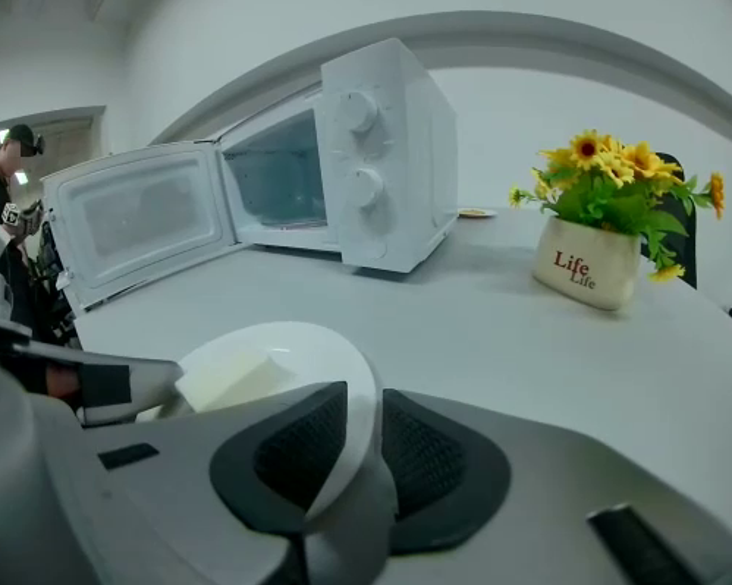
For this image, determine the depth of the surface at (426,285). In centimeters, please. 26.0
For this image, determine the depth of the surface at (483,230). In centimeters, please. 46.0
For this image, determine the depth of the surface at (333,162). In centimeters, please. 23.1
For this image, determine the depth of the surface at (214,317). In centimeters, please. 23.6
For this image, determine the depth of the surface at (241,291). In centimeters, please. 29.1
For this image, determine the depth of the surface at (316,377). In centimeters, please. 14.7
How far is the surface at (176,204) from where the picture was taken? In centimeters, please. 35.5
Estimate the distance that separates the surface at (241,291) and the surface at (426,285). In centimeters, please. 25.0
